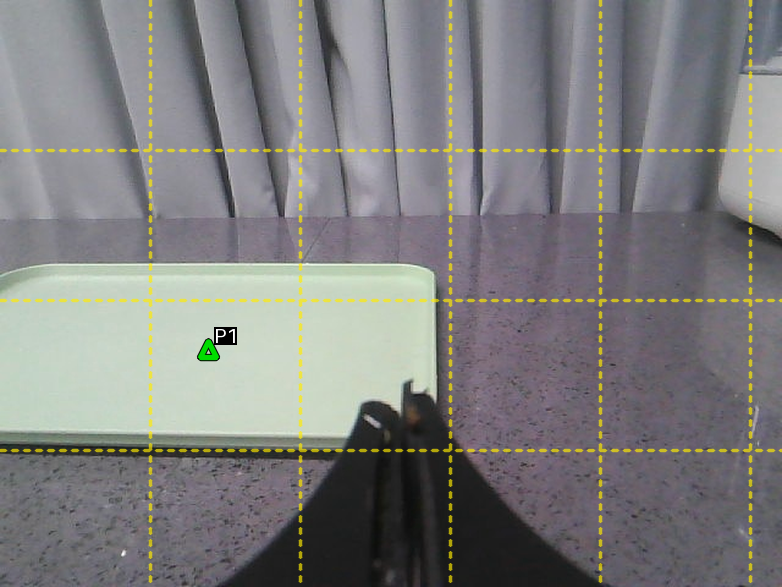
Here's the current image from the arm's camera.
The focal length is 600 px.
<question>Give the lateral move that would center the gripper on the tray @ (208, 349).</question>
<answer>12.5 cm left.</answer>
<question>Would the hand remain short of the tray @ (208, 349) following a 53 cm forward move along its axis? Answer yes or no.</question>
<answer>No.</answer>
